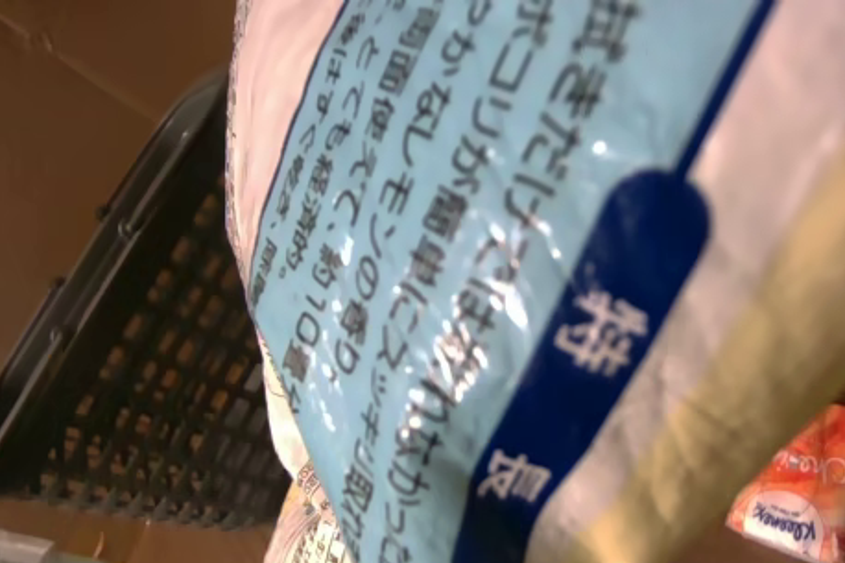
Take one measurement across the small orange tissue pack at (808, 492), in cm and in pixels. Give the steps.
Real span ≈ 7.3 cm
Edge pixels: (785, 550), (843, 406)
Span in pixels = sqrt((843 - 785)^2 + (550 - 406)^2) = 155 px
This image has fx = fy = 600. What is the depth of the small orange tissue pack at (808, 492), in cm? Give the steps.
Distance from the camera = focal length * real span / span in pixels = 600 * 7.3 / 155 = 28.3 cm
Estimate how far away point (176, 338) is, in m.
0.50
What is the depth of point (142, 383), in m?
0.49
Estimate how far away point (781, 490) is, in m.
0.28
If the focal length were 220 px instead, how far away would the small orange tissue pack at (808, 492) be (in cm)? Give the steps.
Distance from the camera = focal length * real span / span in pixels = 220 * 7.3 / 155 = 10.4 cm
